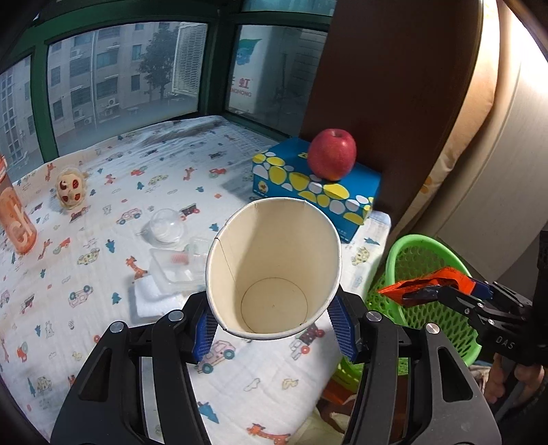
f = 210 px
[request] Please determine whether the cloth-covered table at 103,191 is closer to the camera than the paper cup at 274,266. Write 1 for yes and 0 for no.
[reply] 0
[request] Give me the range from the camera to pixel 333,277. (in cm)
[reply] The camera is 9.6 cm from pixel 333,277.
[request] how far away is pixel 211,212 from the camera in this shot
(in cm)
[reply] Estimated at 37.1 cm.
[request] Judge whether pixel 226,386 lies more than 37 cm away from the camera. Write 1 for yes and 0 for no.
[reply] 0
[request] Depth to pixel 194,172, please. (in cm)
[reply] 45.1 cm or so.
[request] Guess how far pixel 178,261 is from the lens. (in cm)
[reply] The camera is 24.1 cm from pixel 178,261.
